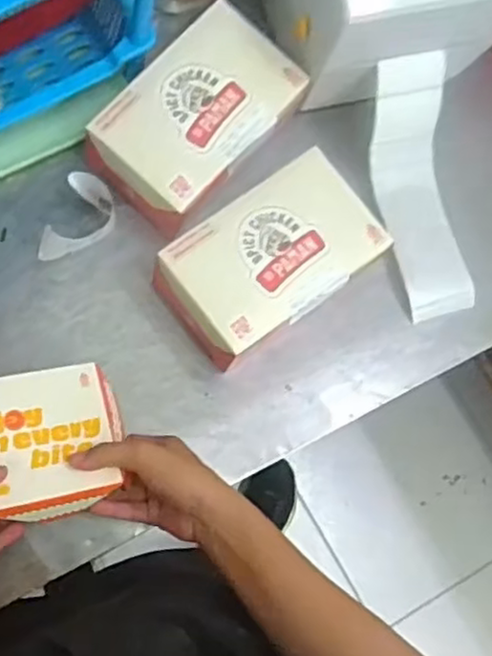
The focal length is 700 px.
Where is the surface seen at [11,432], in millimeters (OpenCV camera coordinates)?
(-180, 80, 514)

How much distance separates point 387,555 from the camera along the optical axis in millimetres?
1398

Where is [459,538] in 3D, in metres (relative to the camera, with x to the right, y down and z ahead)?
(0.430, 0.438, 1.462)

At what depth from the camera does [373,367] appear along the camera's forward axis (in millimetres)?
668

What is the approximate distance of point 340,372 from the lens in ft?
2.167

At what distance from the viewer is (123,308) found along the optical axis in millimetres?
646

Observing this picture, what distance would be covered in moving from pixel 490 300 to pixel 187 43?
36.3 cm

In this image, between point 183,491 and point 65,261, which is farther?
point 65,261

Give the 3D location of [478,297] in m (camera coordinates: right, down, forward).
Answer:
(0.214, -0.023, 0.711)

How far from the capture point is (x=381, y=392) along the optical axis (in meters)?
0.668

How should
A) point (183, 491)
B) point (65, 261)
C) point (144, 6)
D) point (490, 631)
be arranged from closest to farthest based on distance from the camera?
point (183, 491) < point (144, 6) < point (65, 261) < point (490, 631)

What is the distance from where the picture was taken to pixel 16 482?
0.494 meters

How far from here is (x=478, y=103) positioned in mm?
764

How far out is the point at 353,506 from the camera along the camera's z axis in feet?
4.607

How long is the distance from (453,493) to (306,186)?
104.8 centimetres

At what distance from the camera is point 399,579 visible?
138.8 centimetres

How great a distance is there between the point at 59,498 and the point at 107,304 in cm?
21.2

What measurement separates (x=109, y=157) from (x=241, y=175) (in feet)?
0.424

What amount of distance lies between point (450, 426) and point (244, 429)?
39.34 inches

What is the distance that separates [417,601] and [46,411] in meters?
1.093

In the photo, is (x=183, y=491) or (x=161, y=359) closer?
(x=183, y=491)

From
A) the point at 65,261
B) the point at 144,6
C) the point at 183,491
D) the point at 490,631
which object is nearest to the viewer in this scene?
the point at 183,491

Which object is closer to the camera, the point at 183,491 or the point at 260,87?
the point at 183,491
